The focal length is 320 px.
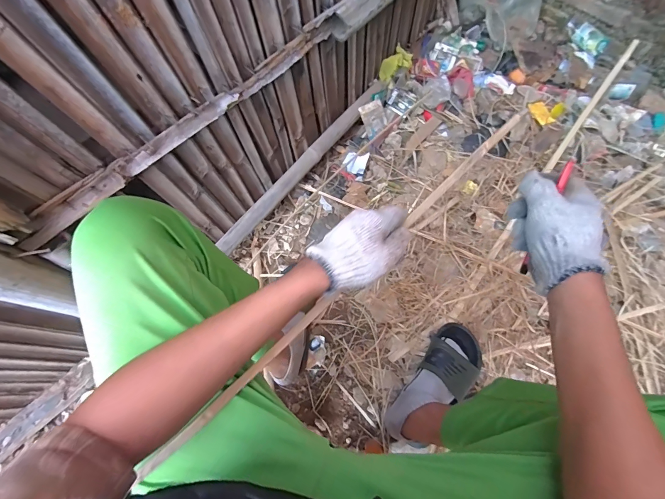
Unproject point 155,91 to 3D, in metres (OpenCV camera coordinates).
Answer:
(-0.276, -0.246, 0.499)

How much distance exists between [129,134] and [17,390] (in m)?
0.646

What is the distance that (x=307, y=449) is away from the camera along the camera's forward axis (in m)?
0.385

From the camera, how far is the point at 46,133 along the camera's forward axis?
16.78 inches

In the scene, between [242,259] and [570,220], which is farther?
[242,259]

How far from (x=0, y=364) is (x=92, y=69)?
604 mm

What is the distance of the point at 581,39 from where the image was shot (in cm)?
98.2

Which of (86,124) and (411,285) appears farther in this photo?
(411,285)

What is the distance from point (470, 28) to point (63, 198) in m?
1.173

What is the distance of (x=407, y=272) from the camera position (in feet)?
2.750

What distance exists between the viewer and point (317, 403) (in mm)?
755

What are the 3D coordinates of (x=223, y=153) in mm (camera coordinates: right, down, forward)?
(-231, -204, 678)

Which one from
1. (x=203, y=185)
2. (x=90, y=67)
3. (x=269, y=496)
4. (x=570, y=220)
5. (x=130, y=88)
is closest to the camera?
(x=269, y=496)

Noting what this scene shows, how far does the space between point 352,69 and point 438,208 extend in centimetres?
44.2

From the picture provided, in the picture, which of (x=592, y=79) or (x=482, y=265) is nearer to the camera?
(x=482, y=265)

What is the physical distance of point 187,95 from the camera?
542 millimetres

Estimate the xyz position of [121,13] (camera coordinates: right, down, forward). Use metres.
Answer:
(-0.269, -0.301, 0.409)

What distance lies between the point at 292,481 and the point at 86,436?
0.221 metres

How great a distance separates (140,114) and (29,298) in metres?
0.331

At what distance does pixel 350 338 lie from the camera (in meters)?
0.802

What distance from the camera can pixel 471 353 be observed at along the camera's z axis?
0.715 meters

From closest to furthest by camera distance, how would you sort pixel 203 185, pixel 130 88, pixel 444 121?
pixel 130 88 → pixel 203 185 → pixel 444 121

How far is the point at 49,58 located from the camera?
1.248 feet
